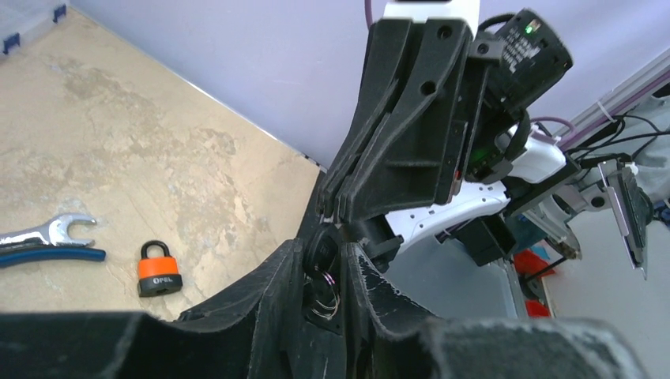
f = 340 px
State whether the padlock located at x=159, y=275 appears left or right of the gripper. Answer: left
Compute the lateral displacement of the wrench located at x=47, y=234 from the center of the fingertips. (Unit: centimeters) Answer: left 31.3 cm
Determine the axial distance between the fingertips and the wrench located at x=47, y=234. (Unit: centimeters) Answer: roughly 13.1 cm
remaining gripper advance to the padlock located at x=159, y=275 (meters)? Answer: roughly 0.110 m
